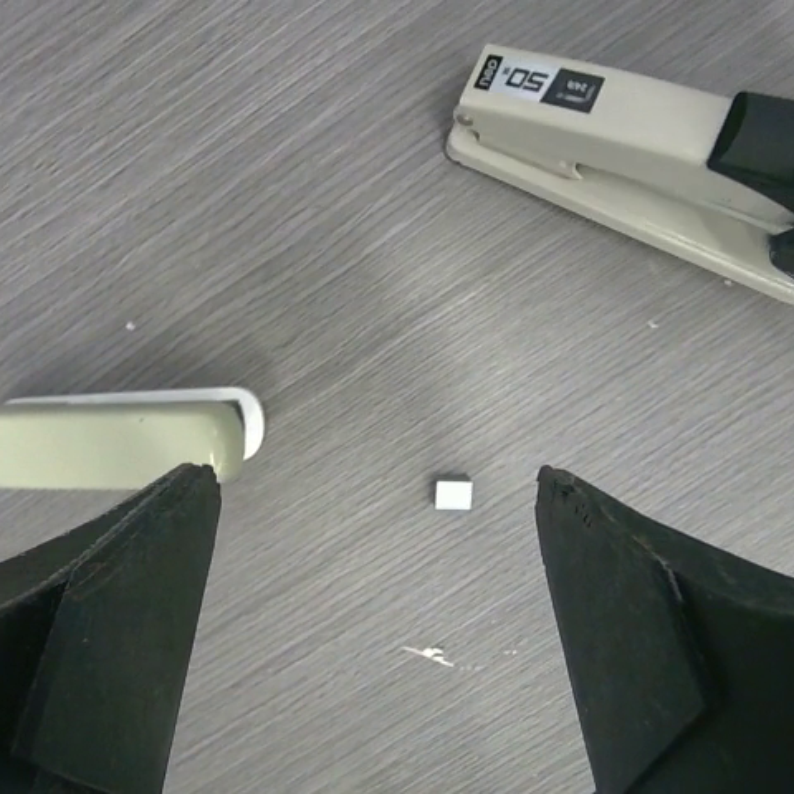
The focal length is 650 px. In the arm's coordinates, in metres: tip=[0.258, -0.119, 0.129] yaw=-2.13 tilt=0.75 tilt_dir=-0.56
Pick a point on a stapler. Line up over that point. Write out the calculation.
Stapler: at (778, 194)
Where the gripper would land: (376, 410)
Gap right in the picture ≈ 0.116 m
Gap up in the picture ≈ 0.074 m
Picture right, in the arm's axes = (cos(yaw), sin(yaw)) = (cos(-2.13), sin(-2.13)) = (-0.531, -0.848)
Picture up, in the arm's axes = (-sin(yaw), cos(yaw)) = (0.848, -0.531)
Move = gap right · picture right + gap up · picture up = 0.116 · (-0.531, -0.848) + 0.074 · (0.848, -0.531) = (0.001, -0.138) m
New position = tip + move = (0.258, -0.119) + (0.001, -0.138) = (0.259, -0.257) m
Length of the move = √(0.001² + (-0.138)²) = 0.138 m
Lined up before moving (within 0.02 m)? 0.138 ≥ 0.02, so no
